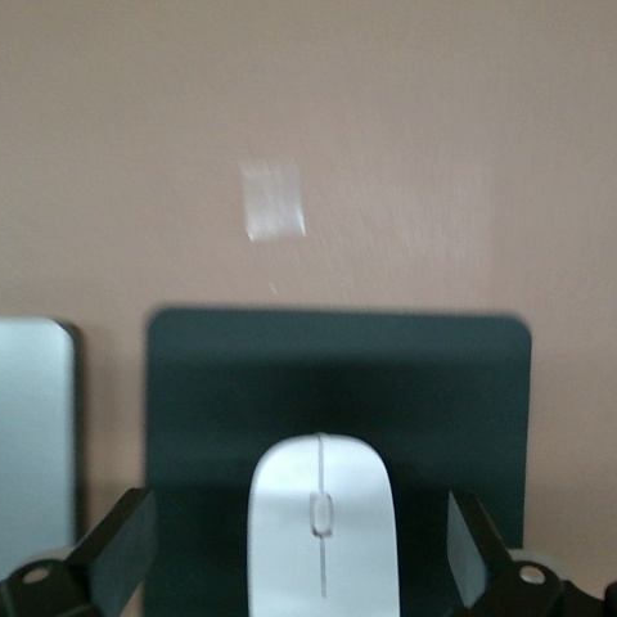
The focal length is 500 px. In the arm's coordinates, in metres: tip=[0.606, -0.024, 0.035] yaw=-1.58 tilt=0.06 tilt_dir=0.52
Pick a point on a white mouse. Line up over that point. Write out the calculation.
White mouse: at (320, 526)
Going straight down, the gripper lands at: (310, 470)
Gap right in the picture ~ 0.004 m
Gap up in the picture ~ -0.019 m
Picture right, in the arm's axes = (cos(yaw), sin(yaw)) = (cos(-1.58), sin(-1.58)) = (-0.009, -1.000)
Picture up, in the arm's axes = (-sin(yaw), cos(yaw)) = (1.000, -0.009)
Move = gap right * picture right + gap up * picture up = 0.004 * (-0.009, -1.000) + (-0.019) * (1.000, -0.009) = (-0.019, -0.004) m
Goal = tip + move = (0.606, -0.024) + (-0.019, -0.004) = (0.587, -0.028) m
Distance to move = sqrt((-0.019)**2 + (-0.004)**2) = 0.019 m
Lined up before the move (within 0.02 m)? 0.019 < 0.02, so yes
